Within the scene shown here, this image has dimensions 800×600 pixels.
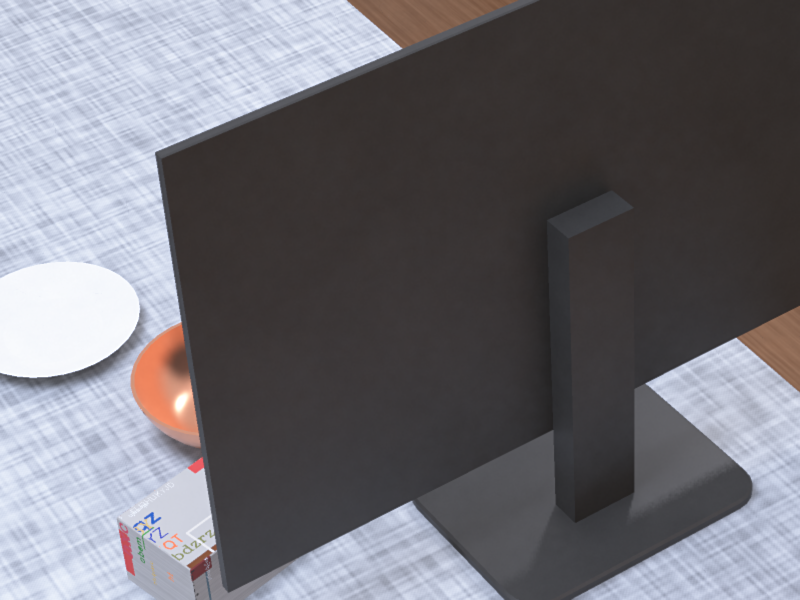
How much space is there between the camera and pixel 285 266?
1559 millimetres

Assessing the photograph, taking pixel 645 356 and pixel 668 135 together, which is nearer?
pixel 668 135

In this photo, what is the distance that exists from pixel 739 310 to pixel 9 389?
0.595 metres

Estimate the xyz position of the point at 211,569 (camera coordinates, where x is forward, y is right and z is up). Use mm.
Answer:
(1756, -134, -192)

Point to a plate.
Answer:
(63, 318)

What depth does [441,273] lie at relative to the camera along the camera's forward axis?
1.644 metres

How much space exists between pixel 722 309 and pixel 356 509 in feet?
1.068

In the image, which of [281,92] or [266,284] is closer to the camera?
[266,284]

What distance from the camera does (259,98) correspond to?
7.526 feet

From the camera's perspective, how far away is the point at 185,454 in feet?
6.320

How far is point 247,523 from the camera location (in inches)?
65.60

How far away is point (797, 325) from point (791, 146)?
1415mm

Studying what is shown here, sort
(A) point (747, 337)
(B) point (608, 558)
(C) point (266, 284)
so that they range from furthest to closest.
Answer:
(A) point (747, 337), (B) point (608, 558), (C) point (266, 284)

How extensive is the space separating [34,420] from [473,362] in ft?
1.421

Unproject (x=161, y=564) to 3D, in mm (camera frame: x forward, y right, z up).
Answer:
(1769, -171, -190)

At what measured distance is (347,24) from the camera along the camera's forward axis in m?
2.381

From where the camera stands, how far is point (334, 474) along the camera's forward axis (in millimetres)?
1690

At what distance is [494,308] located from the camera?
1.692 meters
